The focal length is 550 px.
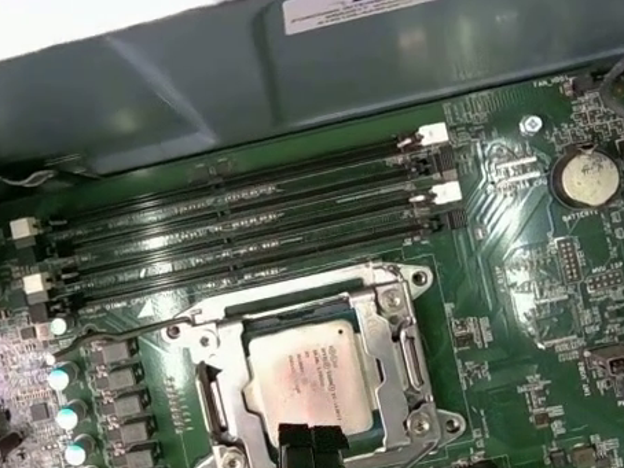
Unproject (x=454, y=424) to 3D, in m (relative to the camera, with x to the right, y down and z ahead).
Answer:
(0.053, 0.071, 0.208)

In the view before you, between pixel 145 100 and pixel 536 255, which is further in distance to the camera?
pixel 536 255

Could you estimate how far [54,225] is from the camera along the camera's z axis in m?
0.194

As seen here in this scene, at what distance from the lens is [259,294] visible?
20.3 centimetres

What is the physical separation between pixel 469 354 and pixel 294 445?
94 mm

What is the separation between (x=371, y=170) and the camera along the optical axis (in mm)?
201

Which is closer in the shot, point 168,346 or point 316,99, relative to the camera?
point 316,99

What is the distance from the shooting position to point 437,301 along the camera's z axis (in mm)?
206

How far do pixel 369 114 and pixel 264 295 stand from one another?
0.254 ft

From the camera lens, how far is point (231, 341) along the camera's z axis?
19.7 cm

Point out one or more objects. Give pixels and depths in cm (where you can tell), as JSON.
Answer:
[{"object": "case wall", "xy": [176, 74], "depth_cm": 10.9}, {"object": "coin battery", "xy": [583, 173], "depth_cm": 20.0}, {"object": "thin wire lever", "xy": [127, 334]}, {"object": "cpu cover", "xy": [408, 356], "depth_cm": 20.0}]

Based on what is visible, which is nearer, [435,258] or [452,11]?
[452,11]

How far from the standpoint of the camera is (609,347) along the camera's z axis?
0.205m

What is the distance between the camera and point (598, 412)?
209mm

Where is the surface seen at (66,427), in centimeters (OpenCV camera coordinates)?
(-9.1, 7.2, 19.6)

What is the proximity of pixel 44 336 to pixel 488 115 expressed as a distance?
7.35 inches

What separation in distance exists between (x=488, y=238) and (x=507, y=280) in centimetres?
1.7

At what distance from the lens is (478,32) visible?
131 mm
